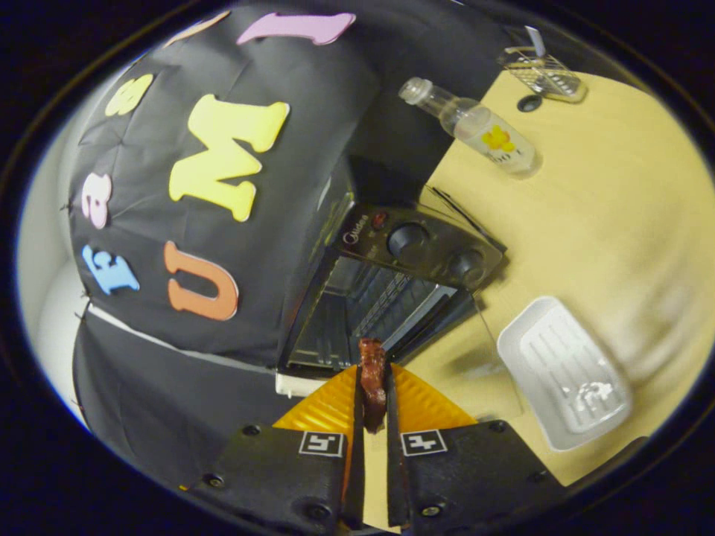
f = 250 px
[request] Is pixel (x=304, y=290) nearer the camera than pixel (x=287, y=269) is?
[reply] yes
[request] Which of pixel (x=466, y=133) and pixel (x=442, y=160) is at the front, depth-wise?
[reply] pixel (x=466, y=133)
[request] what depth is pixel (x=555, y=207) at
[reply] 195 millimetres
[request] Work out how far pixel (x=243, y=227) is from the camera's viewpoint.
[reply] 563 millimetres
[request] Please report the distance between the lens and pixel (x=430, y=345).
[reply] 330 millimetres
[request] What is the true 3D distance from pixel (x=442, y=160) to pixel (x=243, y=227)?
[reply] 519 millimetres
